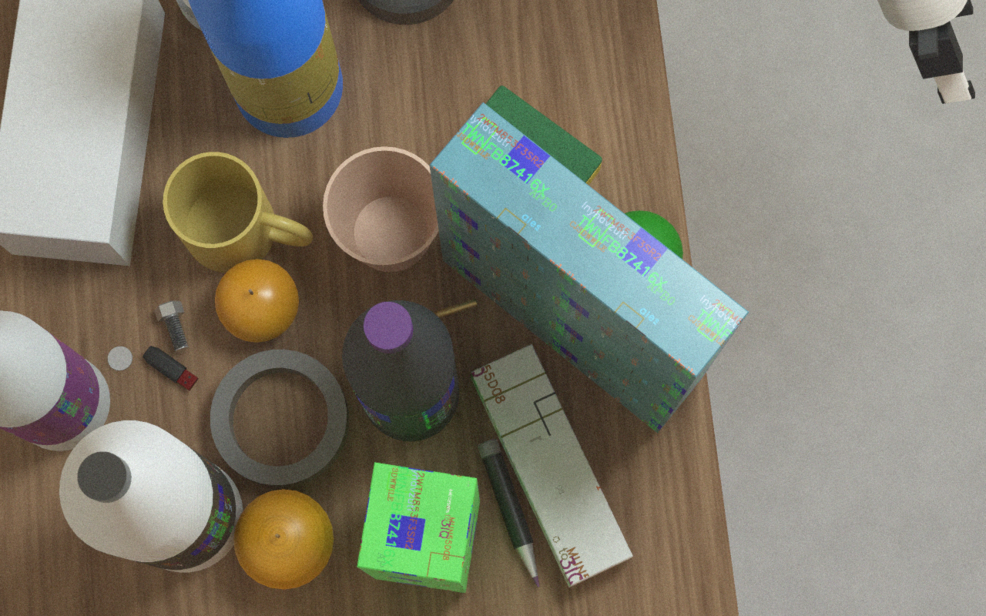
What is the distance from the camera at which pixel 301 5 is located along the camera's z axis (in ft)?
4.177

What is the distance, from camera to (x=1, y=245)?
1.453 m

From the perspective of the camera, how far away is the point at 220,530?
4.455 ft

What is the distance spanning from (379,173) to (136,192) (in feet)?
0.646

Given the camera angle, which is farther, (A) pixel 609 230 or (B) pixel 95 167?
(B) pixel 95 167

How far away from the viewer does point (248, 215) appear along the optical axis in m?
1.488

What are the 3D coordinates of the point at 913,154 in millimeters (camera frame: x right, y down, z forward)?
(499, -182, 2230)

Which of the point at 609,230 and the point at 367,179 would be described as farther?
the point at 367,179

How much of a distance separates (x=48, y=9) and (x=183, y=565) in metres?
0.436

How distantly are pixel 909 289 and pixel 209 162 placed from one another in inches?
41.32

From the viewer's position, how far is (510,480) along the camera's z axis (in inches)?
56.72

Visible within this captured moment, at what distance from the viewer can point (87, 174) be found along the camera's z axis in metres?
1.413

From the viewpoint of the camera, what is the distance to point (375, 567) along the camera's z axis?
1.251 m

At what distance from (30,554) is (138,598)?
0.297 feet

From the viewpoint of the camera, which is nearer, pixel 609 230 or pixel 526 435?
pixel 609 230

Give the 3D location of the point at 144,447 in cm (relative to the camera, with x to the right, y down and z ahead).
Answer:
(-22.1, 8.9, 119.4)

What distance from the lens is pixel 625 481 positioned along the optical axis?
1.452 metres
